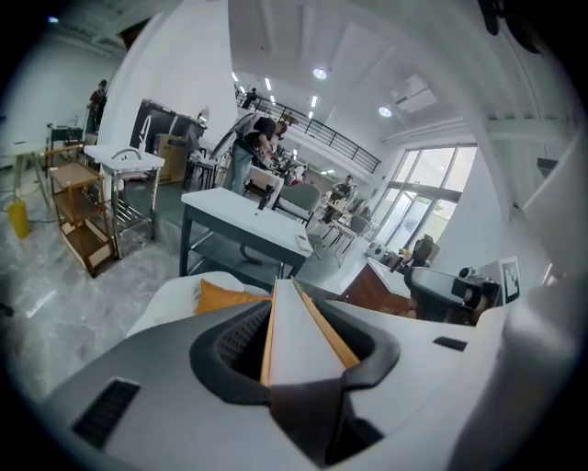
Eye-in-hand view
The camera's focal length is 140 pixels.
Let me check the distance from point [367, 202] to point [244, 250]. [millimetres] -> 6057 mm
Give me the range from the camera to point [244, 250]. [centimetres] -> 95.7 cm
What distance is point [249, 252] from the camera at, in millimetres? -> 1029 mm
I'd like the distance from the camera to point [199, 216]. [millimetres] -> 645 mm
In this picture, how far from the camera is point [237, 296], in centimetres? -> 55.8 cm
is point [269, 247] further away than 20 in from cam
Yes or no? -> yes
